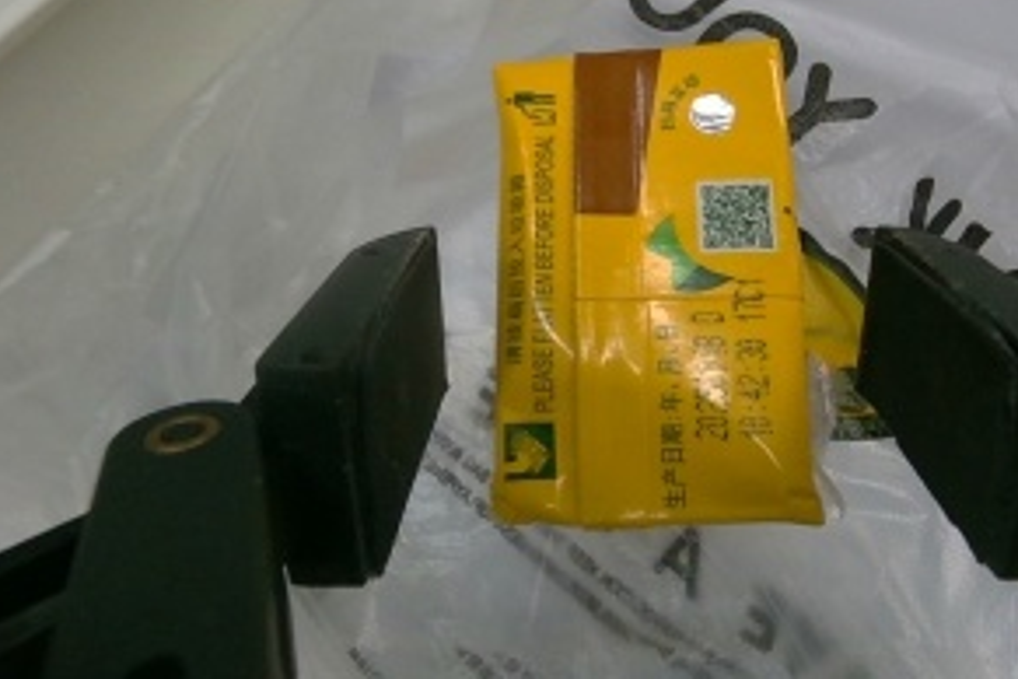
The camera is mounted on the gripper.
- would the yellow carton at pixel (x=652, y=421) be more than 5 centimetres across
- no
- Measure the yellow carton at pixel (x=652, y=421) for me, longest side. Report lengths in centimeters.
- 6.2 centimetres
- depth check: the bag at pixel (x=1016, y=120) vs the yellow carton at pixel (x=652, y=421), which is farther
- the bag
- What's the distance between the bag at pixel (x=1016, y=120) and the yellow carton at pixel (x=652, y=421)? Report lengths in centimeters.
- 11.9 centimetres
